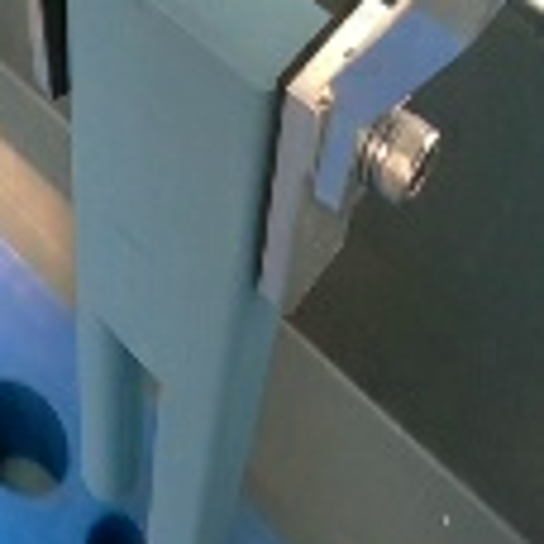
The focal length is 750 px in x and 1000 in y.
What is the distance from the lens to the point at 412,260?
1.104ft

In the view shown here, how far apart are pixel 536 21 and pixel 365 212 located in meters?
0.09

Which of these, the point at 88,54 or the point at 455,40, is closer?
the point at 455,40

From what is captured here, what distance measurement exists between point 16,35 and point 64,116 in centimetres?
4.5

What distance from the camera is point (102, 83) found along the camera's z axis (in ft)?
0.45

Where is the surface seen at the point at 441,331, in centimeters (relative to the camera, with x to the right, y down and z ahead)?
(7.2, 2.0, 34.2)

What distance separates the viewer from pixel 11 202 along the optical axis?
0.39 meters

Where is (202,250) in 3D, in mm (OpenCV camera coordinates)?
(-13, -3, 139)

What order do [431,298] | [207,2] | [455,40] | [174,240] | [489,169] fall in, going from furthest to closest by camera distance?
1. [431,298]
2. [489,169]
3. [174,240]
4. [207,2]
5. [455,40]

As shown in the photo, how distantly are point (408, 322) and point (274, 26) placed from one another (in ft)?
0.79

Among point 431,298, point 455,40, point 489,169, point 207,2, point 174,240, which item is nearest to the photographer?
point 455,40

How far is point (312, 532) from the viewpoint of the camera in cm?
33.4

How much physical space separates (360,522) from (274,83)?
0.25m

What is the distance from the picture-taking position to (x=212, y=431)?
16.5 cm

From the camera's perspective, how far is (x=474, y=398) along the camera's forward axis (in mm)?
344

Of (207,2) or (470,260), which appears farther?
(470,260)

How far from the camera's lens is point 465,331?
337mm

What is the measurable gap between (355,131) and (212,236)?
0.117 ft

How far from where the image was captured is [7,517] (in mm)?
258

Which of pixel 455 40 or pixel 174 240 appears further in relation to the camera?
pixel 174 240

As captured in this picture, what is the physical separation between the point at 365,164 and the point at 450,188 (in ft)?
0.69

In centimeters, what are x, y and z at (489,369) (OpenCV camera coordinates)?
(9.1, 3.2, 33.7)

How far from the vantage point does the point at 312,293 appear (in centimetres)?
37.1
